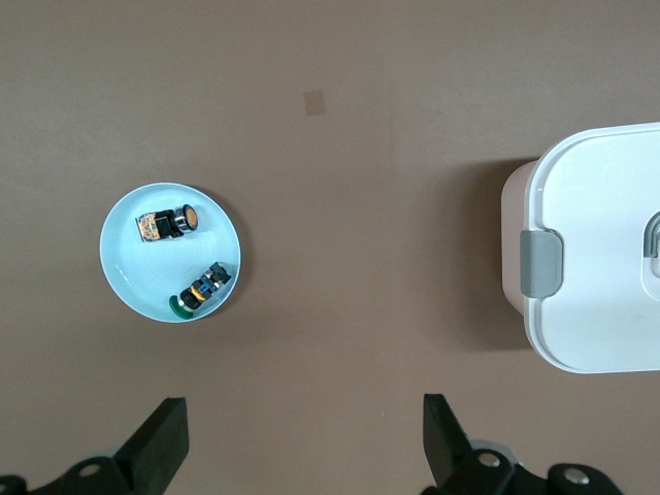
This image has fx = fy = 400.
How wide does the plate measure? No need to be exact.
188 mm
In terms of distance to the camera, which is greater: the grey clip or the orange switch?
the orange switch
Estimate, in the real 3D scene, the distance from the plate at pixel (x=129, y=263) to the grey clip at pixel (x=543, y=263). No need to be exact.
504 mm
